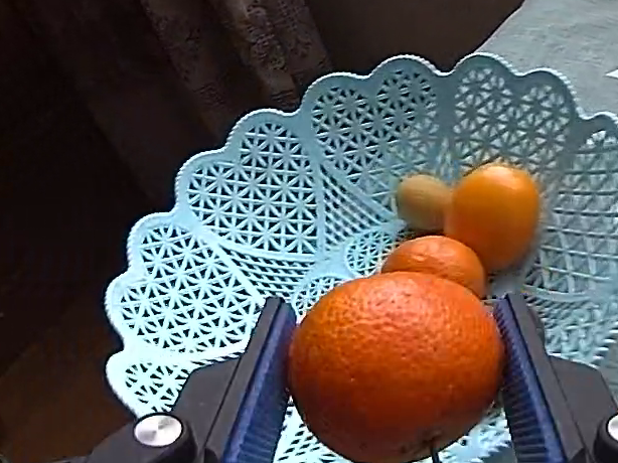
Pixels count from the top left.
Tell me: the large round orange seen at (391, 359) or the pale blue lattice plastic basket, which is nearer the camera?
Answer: The large round orange
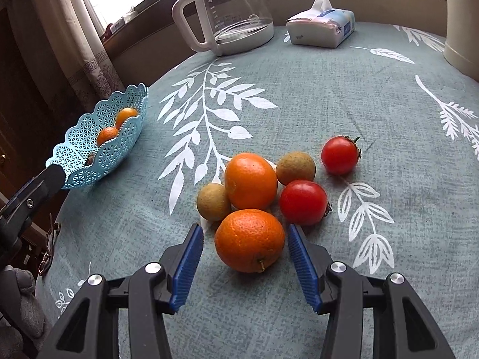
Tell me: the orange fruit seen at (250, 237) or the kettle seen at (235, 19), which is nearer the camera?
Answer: The orange fruit
